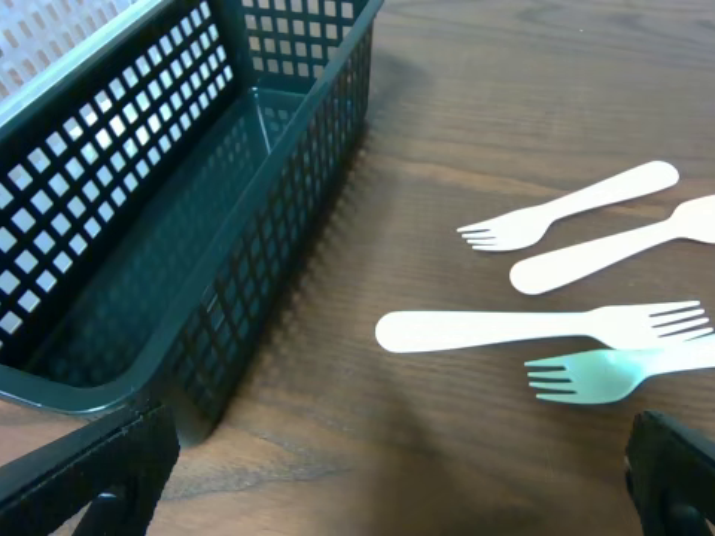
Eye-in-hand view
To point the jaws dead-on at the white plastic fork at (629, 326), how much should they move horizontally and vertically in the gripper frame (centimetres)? 11.7 centimetres right, 5.9 centimetres down
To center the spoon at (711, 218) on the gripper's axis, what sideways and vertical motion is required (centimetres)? 19.0 centimetres right, 2.4 centimetres down
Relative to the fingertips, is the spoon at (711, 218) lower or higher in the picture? higher
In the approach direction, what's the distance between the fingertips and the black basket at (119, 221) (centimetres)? 18.8 centimetres
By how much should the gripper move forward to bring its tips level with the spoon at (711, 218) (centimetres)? 20.8 centimetres
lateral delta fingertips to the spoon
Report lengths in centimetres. 19.0 centimetres right
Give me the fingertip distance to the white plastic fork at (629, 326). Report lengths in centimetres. 19.1 centimetres
